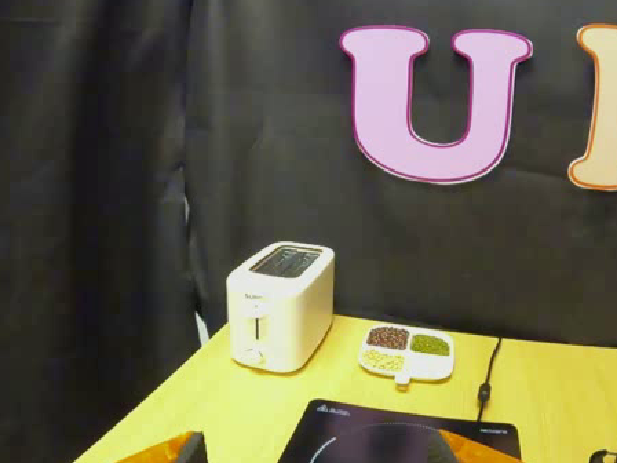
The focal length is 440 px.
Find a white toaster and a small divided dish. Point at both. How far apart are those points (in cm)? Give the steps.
White toaster: at (284, 280), depth ≈ 63.9 cm
Small divided dish: at (406, 352), depth ≈ 68.4 cm
Offset in the image plane ≈ 23.7 cm
Depth offset = 68.4 - 63.9 = 4.5 cm
Distance = √(offset in the image plane² + depth offset²) = √(23.7² + 4.5²) = 24.1 cm
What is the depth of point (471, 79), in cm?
62.5
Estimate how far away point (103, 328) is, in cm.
74.8
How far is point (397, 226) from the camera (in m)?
0.757
